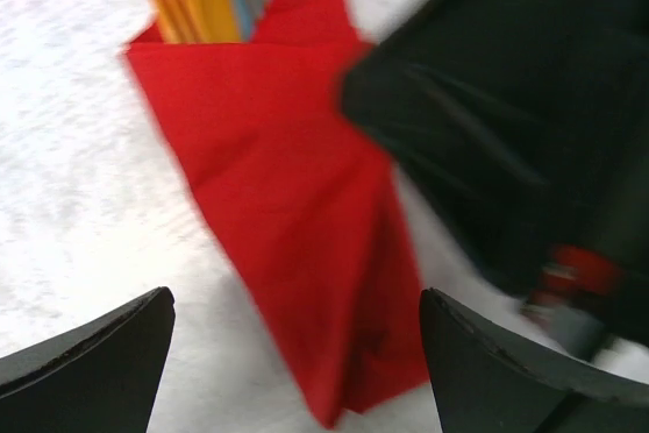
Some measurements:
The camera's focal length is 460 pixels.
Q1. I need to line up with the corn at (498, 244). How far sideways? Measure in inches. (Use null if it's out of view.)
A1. null

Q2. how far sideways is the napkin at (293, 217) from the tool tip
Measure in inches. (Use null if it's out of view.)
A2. left: 0.1 inches

